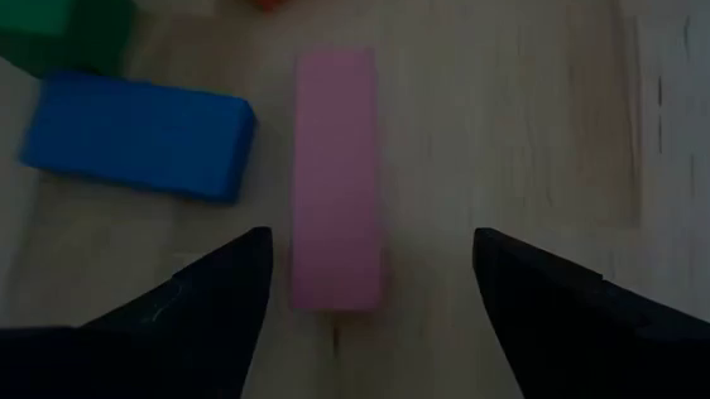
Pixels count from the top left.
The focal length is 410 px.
- To pick up the pink bar, how wide is it across? (in m) Round it.
- My estimate is 0.02 meters.
- Estimate the actual length of the pink bar. (in m) Round it.
- That's around 0.07 meters.
- So how far away from us is the blue block in this picture? (in m) Round it.
- The depth is 0.11 meters.
